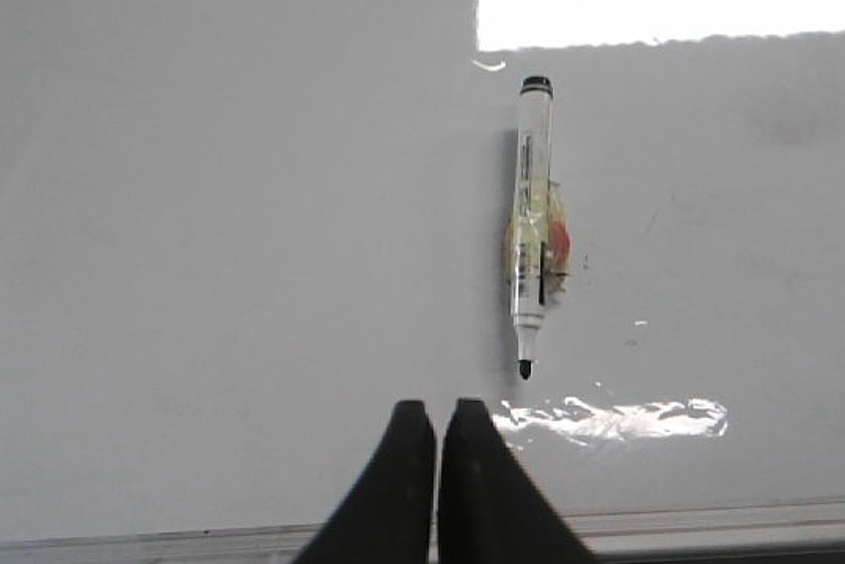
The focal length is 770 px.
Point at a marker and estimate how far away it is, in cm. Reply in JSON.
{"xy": [530, 212], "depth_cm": 34.3}
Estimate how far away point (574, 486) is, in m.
0.327
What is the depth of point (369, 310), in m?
0.347
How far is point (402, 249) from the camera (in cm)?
35.7
